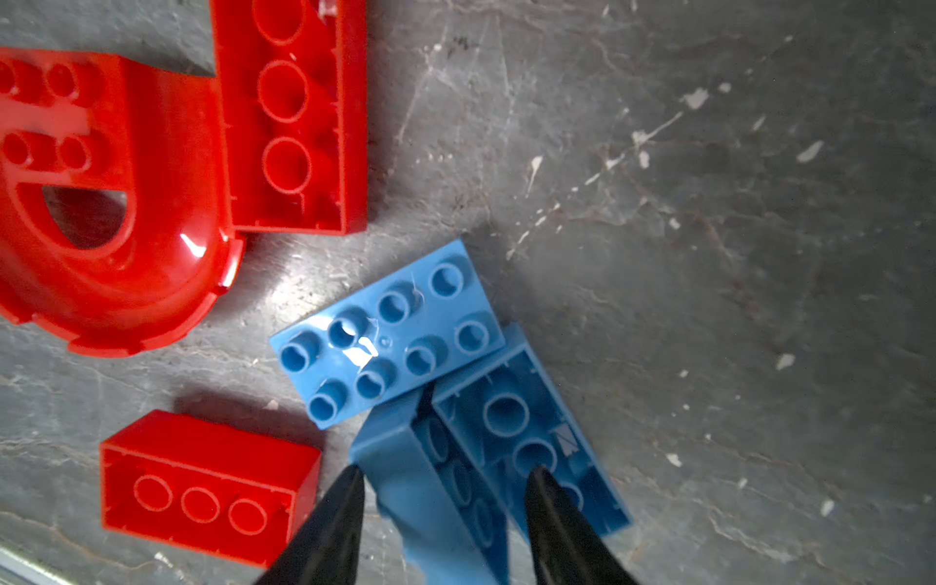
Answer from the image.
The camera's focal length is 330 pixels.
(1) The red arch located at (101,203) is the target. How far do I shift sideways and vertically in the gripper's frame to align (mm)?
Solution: 116mm to the left / 63mm up
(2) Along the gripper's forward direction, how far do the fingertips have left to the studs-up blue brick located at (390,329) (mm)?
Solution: 17mm
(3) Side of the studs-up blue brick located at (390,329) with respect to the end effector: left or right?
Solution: left
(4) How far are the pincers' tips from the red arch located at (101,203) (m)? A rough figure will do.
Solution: 0.14m
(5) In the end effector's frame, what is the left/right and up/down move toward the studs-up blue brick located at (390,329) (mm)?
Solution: 16mm to the left / 37mm up
